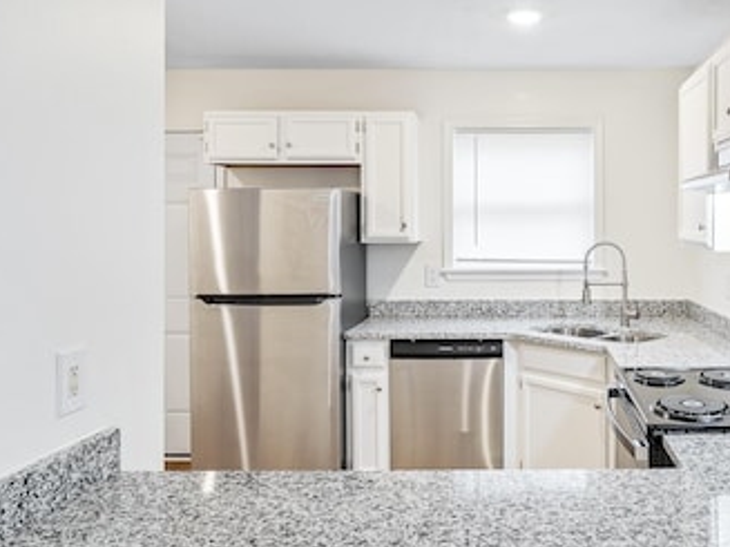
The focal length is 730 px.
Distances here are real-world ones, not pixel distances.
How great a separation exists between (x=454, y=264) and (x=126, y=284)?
2635 millimetres

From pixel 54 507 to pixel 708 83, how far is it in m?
2.32

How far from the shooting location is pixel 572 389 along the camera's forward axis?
3276 mm

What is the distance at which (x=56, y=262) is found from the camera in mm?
1513

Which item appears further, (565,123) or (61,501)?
(565,123)

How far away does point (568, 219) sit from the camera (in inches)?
161

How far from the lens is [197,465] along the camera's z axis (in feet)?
12.2

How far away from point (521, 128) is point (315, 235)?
1.39 metres

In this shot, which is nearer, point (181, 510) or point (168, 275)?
point (181, 510)

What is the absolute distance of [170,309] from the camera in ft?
14.9

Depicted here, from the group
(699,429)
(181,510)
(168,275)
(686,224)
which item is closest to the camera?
(181,510)

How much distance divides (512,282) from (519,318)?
0.69ft

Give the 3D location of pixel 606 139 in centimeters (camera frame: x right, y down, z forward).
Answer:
(137, -76, 399)

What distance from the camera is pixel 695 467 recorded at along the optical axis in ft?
5.00

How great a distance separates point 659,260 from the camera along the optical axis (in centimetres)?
396

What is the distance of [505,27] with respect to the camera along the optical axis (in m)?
3.20

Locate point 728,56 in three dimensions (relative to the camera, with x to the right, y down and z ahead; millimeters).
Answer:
(1176, -703, 2196)

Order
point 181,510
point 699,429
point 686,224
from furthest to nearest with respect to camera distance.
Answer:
point 686,224 > point 699,429 > point 181,510

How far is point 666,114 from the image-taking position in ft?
12.9

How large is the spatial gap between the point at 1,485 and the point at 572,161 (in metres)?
3.41

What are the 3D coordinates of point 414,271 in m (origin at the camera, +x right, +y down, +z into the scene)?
(0.29, -0.02, 4.22)

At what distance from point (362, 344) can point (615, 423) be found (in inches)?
56.9

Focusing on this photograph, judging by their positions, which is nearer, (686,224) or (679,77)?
(686,224)
